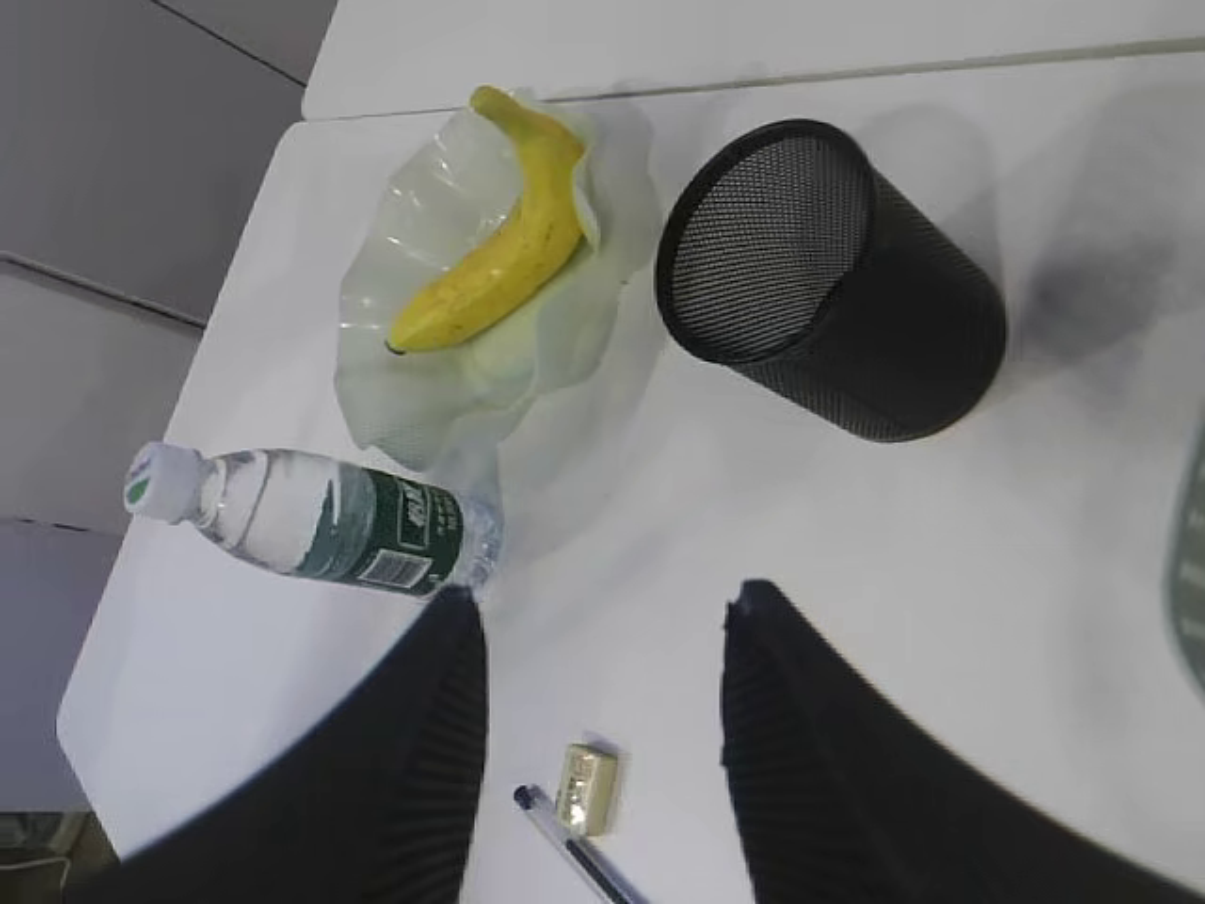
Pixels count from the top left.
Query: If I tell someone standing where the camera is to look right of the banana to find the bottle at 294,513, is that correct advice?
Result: No.
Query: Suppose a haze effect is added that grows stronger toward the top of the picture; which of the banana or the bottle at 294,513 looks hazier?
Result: The banana.
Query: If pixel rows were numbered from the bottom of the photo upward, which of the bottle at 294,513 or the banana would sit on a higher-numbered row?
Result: The banana.
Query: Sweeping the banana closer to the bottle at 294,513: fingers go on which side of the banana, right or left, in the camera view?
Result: Right.
